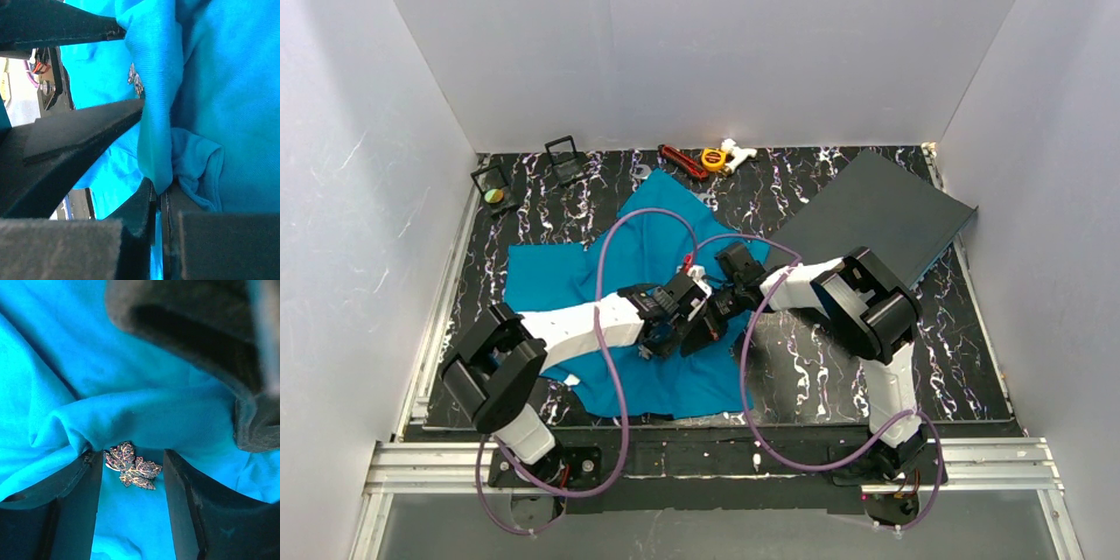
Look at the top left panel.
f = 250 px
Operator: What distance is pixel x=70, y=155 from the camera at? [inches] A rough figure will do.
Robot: 4 in
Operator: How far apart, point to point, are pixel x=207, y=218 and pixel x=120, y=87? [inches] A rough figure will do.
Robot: 7 in
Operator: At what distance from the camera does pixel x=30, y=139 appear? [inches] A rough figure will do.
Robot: 5 in
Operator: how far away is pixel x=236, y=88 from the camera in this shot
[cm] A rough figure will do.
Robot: 10 cm
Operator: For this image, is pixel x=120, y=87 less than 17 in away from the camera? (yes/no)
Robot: yes
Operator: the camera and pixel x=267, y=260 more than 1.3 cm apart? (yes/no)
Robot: yes
